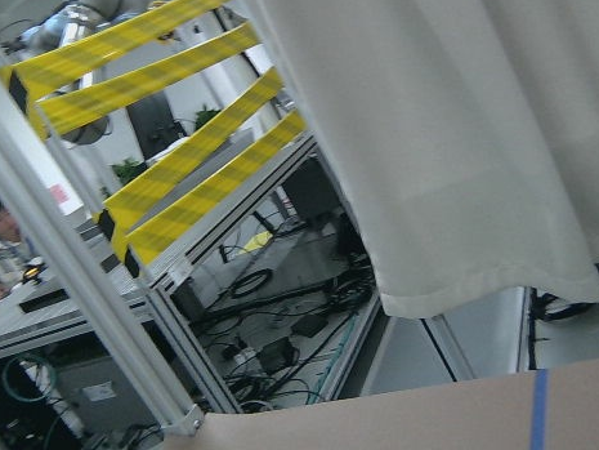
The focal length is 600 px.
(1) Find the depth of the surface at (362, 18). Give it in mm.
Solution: Looks like 761 mm.
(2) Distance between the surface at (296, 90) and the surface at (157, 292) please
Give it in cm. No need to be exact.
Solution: Close to 89 cm.
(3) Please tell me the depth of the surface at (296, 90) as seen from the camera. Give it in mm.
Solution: I'd say 805 mm.
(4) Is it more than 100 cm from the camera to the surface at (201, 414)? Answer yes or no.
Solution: no
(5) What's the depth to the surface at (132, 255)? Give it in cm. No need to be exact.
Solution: Somewhere near 153 cm.
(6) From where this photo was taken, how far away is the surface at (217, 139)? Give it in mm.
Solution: About 1954 mm.
